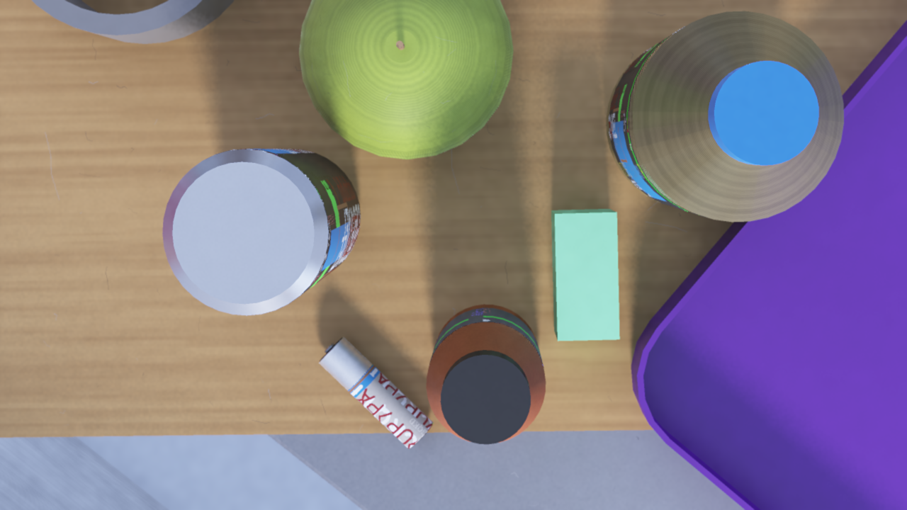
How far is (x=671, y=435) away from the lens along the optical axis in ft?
2.077

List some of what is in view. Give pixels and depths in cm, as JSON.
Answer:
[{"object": "battery", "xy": [375, 392], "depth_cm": 62.8}, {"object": "block", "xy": [585, 274], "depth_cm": 60.2}]

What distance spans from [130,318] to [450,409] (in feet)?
0.566

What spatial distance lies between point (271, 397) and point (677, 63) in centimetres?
23.4

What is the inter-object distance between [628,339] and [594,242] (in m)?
0.056

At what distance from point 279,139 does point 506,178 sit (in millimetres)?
92

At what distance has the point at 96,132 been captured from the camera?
2.095 feet

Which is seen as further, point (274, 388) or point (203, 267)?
point (274, 388)

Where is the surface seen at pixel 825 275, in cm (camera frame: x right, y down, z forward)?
(14.7, 0.8, 63.2)

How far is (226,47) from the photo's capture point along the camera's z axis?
0.635 m

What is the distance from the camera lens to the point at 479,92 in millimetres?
574

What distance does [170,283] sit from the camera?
2.106 ft

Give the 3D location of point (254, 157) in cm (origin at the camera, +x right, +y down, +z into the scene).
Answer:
(-6.3, -3.1, 50.5)

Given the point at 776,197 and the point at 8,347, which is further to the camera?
the point at 8,347

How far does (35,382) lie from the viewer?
646 millimetres

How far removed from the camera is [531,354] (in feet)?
1.835

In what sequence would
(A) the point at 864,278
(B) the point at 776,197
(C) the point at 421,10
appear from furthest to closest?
(A) the point at 864,278 > (C) the point at 421,10 > (B) the point at 776,197

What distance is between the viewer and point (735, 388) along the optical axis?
0.636m
